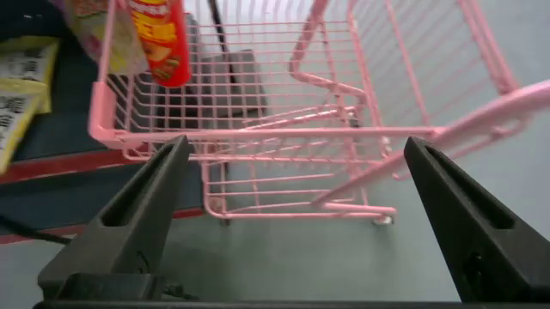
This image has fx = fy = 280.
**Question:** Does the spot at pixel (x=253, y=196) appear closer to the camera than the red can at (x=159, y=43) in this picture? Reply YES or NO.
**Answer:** NO.

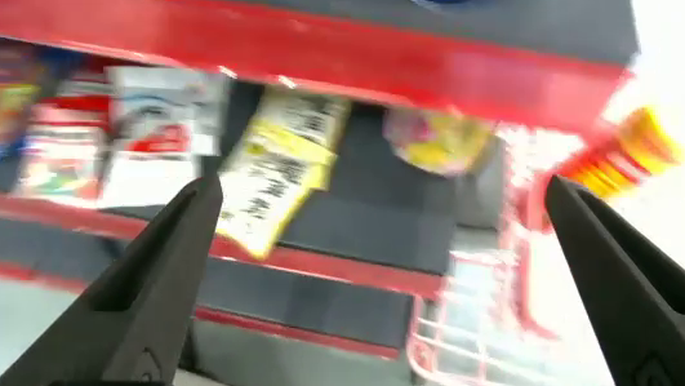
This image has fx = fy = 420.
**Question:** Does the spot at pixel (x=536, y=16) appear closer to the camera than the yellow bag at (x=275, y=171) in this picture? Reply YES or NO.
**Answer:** YES.

